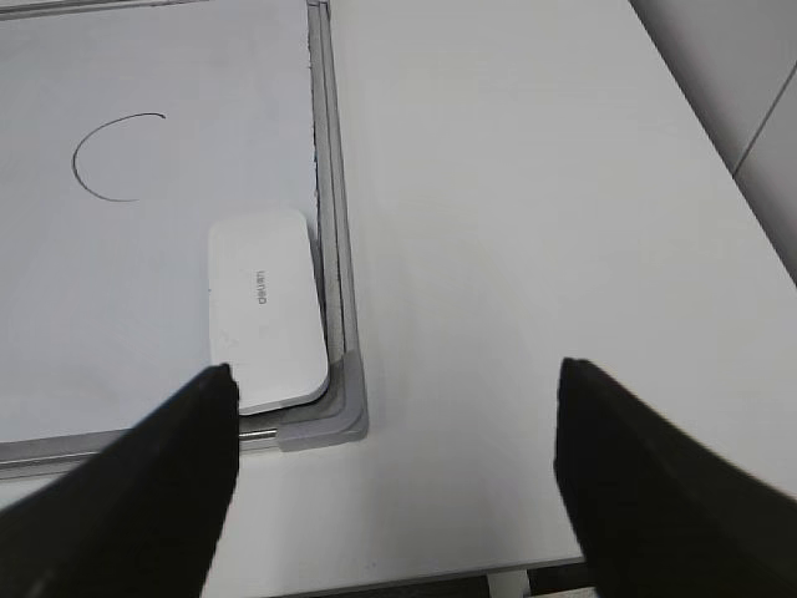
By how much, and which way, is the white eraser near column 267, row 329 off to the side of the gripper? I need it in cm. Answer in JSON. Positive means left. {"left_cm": 6.2}
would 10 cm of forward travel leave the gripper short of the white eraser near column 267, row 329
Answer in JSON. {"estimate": true}
